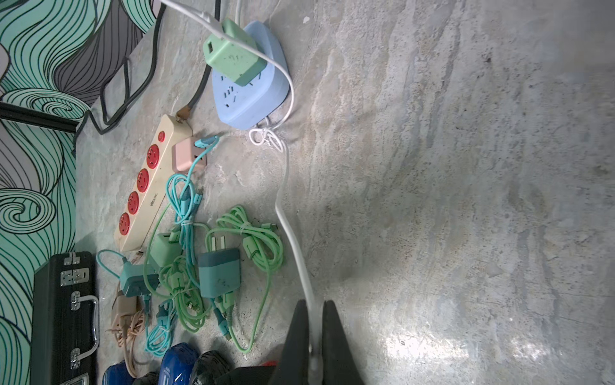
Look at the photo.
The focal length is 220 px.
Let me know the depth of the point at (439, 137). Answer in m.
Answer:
Roughly 0.180 m
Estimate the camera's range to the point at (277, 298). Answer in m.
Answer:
Roughly 0.243 m
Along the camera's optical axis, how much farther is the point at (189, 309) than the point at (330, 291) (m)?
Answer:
Roughly 0.094 m
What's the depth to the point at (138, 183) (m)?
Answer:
Roughly 0.361 m
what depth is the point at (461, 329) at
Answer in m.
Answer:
Roughly 0.162 m
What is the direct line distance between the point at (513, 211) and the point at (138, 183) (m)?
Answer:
Roughly 0.484 m
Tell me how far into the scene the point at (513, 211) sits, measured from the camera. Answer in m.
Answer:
Roughly 0.154 m
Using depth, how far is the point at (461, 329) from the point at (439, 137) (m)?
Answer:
Roughly 0.140 m
